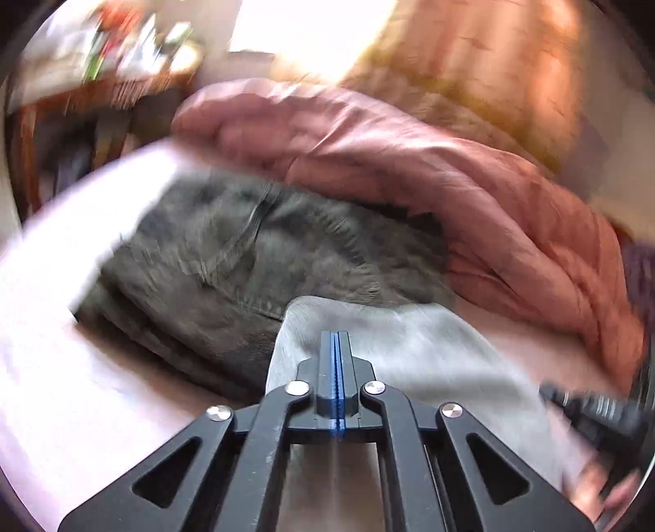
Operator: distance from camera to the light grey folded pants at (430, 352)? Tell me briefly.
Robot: The camera is separated from the light grey folded pants at (430, 352) by 14.6 cm.
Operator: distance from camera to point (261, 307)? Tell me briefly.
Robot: The camera is separated from point (261, 307) by 15.9 cm.
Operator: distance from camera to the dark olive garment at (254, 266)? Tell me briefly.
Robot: The camera is separated from the dark olive garment at (254, 266) by 18.0 cm.
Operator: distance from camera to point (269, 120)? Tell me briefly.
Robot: The camera is separated from point (269, 120) by 38.3 cm.
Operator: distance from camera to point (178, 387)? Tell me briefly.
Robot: The camera is separated from point (178, 387) by 13.3 cm.
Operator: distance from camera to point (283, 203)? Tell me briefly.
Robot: The camera is separated from point (283, 203) by 24.4 cm.
